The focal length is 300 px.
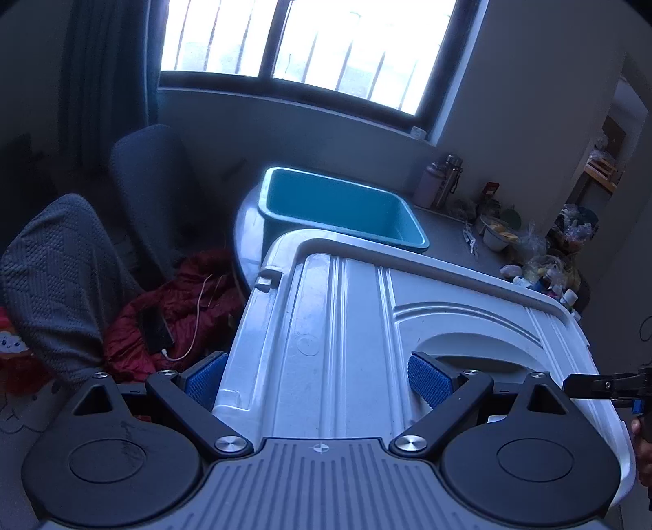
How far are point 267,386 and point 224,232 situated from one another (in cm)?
116.9

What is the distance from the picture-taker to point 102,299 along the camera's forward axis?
0.664 meters

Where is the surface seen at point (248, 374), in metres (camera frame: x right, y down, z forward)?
(-0.032, 0.041, 0.126)

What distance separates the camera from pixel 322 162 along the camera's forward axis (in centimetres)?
119.3

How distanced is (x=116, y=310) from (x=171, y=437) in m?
0.876

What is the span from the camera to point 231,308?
853mm

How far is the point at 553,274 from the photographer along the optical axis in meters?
0.845

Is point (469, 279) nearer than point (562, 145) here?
Yes

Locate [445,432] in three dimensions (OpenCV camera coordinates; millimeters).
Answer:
(31, 38, 65)

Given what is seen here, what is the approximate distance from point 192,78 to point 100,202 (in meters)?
0.649

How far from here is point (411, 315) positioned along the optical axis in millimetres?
192

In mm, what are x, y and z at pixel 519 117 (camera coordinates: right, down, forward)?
(872, -710, 1007)

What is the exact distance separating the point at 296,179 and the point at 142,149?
56.3 cm

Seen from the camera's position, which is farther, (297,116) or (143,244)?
(297,116)

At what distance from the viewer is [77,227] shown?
54.0 centimetres

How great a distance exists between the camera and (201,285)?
918 mm

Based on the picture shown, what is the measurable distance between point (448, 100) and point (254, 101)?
2.594ft

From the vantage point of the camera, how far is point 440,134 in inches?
43.32

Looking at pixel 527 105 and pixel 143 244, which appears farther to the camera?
pixel 527 105

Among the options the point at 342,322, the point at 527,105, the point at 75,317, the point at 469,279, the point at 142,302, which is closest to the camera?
the point at 342,322

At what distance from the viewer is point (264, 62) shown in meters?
1.013

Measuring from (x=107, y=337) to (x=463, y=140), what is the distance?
1.454 meters

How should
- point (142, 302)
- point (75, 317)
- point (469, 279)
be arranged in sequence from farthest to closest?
point (142, 302)
point (75, 317)
point (469, 279)
